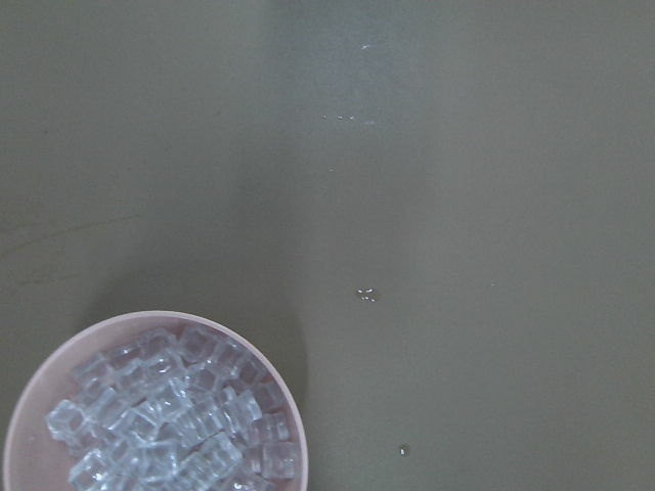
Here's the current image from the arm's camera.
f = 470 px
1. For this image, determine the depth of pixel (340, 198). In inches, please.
16.6
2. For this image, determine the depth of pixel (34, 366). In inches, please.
16.1
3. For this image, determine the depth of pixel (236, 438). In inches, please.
13.6
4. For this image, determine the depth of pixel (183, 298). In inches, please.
16.3
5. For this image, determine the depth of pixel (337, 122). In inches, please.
16.8
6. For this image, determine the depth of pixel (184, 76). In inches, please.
17.0
